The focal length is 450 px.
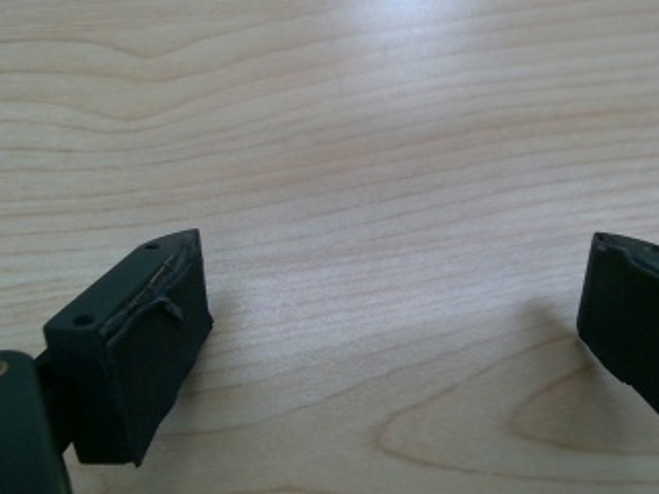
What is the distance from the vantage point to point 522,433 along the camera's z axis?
0.09 meters

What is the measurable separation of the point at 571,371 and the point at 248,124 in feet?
0.34

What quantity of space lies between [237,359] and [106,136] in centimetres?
7.6

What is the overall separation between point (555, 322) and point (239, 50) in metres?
0.12

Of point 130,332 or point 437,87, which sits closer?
point 130,332

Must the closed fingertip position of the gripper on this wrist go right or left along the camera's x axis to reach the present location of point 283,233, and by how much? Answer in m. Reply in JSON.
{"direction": "left", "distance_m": 0.026}

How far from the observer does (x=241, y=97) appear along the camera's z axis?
0.13 metres

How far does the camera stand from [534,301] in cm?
10.3

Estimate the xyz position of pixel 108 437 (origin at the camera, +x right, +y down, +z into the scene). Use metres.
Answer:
(-0.032, 0.027, 0.065)

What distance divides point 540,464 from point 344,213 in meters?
0.07

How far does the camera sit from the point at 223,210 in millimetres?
117

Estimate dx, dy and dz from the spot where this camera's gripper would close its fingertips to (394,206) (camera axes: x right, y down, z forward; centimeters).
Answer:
(0.2, -1.2, 0.4)

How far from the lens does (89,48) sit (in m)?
0.14

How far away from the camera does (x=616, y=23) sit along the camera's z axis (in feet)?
0.47

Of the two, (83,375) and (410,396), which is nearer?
(83,375)

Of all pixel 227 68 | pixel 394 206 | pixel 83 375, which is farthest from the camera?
pixel 227 68

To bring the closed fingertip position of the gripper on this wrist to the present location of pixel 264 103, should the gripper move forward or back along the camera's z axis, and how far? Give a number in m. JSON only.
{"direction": "forward", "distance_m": 0.020}

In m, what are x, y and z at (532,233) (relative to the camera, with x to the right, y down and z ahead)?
(0.051, -0.003, 0.110)

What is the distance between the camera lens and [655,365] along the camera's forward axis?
0.07 m

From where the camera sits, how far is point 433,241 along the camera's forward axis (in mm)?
111

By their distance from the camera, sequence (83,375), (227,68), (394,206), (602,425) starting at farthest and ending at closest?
(227,68)
(394,206)
(602,425)
(83,375)

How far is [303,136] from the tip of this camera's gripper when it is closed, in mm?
42

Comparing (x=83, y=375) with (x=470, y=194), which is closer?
(x=83, y=375)

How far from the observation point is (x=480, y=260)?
108 millimetres

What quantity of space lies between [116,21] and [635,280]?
164 mm

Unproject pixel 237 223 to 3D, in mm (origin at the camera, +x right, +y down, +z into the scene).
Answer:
(-23, -6, 115)

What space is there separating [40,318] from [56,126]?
57 millimetres
